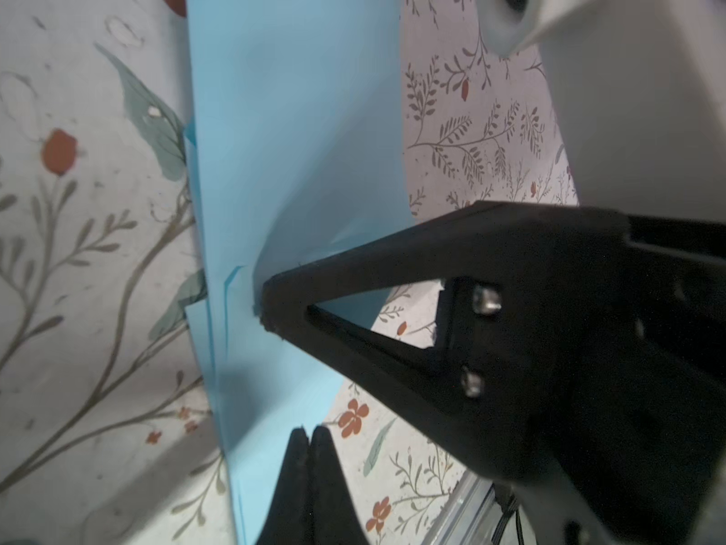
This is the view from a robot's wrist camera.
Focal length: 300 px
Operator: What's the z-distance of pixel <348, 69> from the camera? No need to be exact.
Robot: It's 12 cm away.
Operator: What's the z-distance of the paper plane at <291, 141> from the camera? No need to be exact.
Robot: It's 10 cm away.
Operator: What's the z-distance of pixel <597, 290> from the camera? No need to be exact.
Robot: It's 7 cm away.
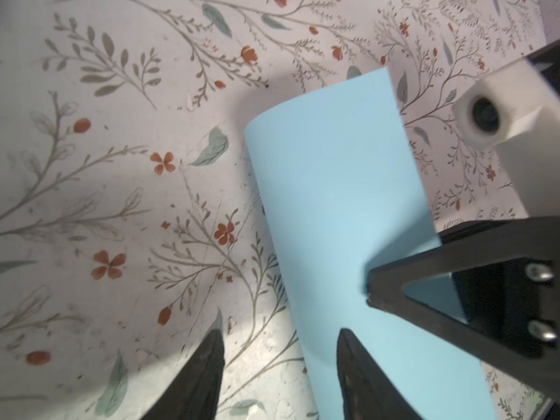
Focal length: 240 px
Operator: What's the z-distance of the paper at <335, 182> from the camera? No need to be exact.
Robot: It's 12 cm away.
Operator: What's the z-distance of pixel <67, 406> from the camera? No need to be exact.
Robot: It's 10 cm away.
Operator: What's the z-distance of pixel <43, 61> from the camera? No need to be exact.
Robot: It's 11 cm away.
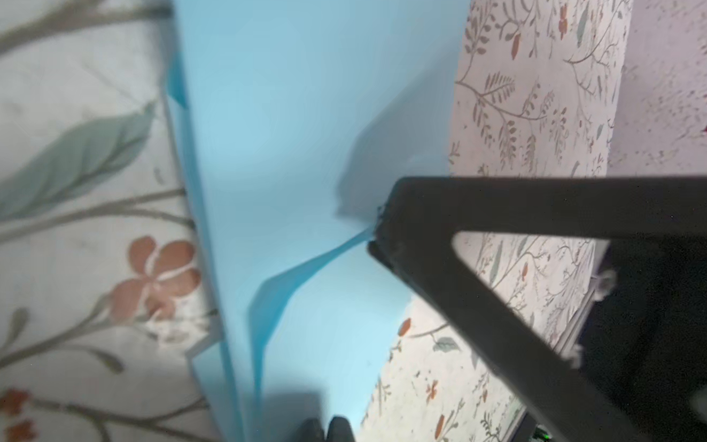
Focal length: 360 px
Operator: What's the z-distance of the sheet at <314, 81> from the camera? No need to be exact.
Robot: It's 8 cm away.
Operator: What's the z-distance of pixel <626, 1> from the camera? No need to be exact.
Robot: It's 38 cm away.
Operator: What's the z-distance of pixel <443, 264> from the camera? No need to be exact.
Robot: It's 7 cm away.
